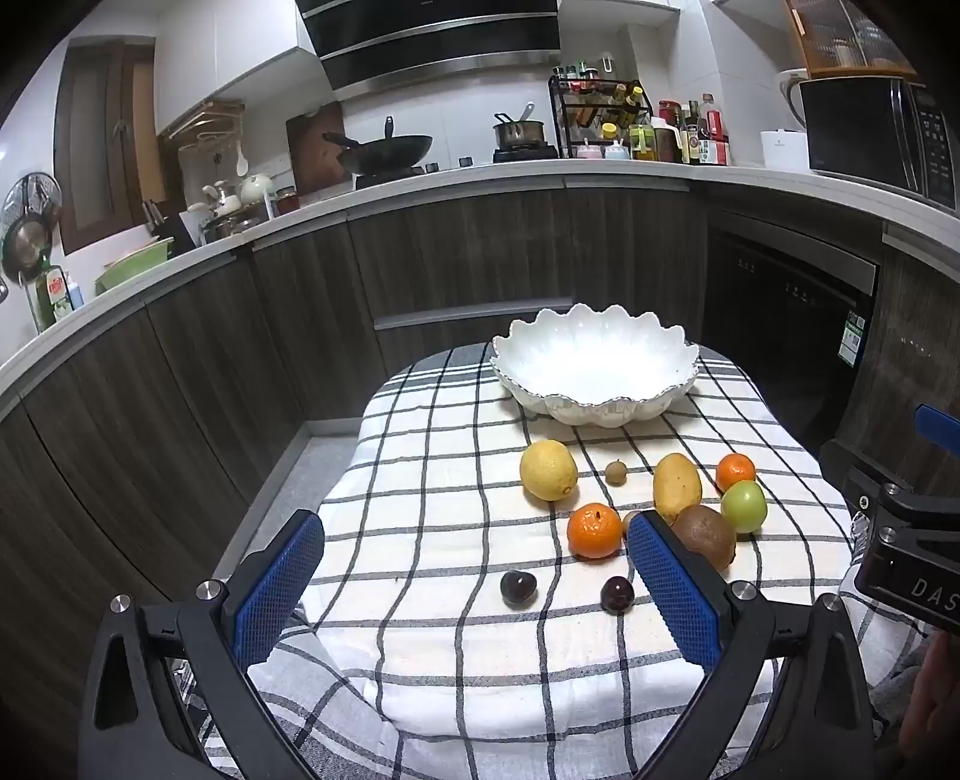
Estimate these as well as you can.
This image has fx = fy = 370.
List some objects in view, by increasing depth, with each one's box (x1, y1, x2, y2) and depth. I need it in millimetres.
- dark red cherry: [601, 576, 634, 614]; 232 mm
- brown kiwi: [671, 505, 736, 571]; 234 mm
- green apple: [721, 480, 767, 533]; 250 mm
- dark red cherry: [500, 570, 537, 607]; 253 mm
- orange tangerine: [567, 503, 623, 559]; 272 mm
- orange tangerine: [716, 453, 756, 493]; 293 mm
- yellow mango: [653, 453, 703, 525]; 294 mm
- yellow lemon: [520, 440, 578, 501]; 326 mm
- small brown longan: [604, 460, 628, 486]; 349 mm
- white scalloped bowl: [491, 304, 699, 428]; 532 mm
- black wok: [323, 116, 432, 175]; 926 mm

